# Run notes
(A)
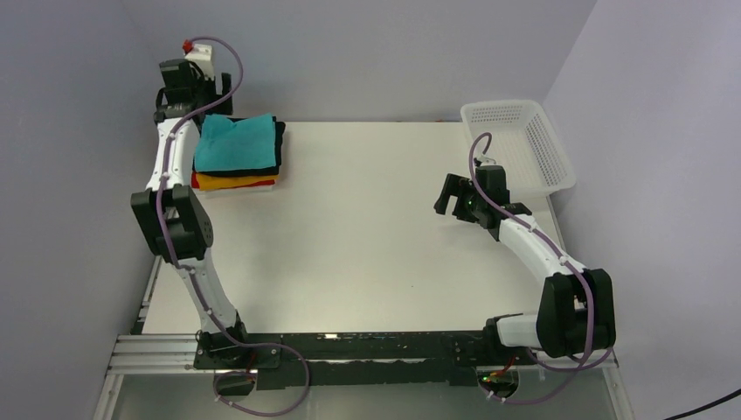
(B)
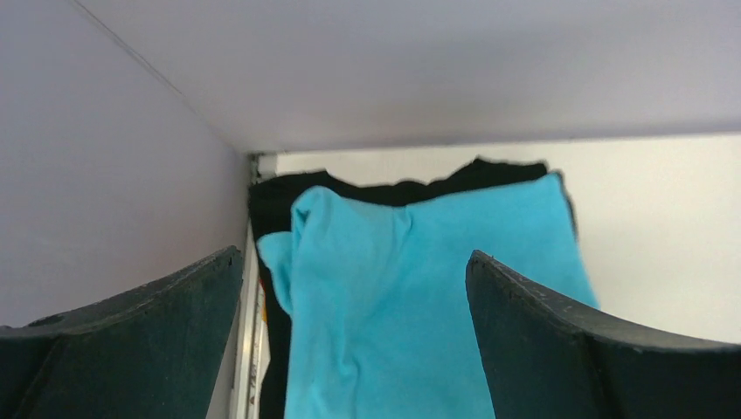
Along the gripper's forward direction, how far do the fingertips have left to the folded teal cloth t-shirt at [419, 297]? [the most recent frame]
Estimated 4.8 cm.
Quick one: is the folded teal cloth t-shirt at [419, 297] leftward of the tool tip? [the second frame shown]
No
